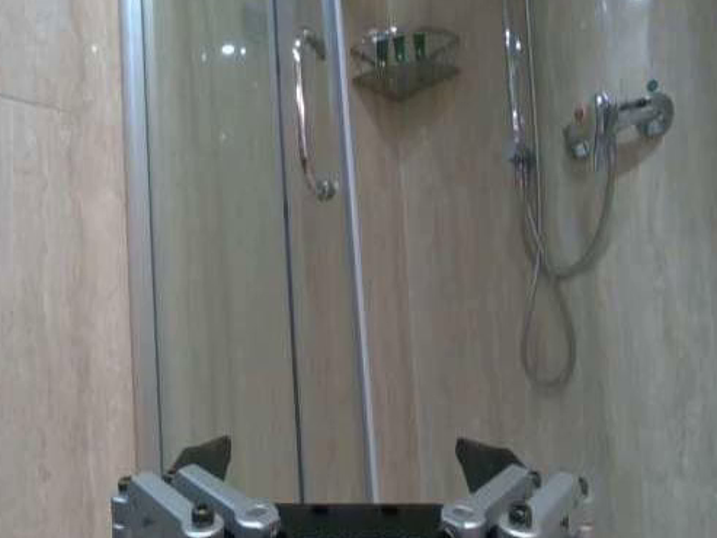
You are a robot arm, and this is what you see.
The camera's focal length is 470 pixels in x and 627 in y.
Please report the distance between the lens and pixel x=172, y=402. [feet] 2.5
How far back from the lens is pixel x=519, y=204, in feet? 4.2
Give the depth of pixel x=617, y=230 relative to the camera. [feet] 3.7
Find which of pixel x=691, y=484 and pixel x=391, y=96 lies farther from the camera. pixel x=391, y=96
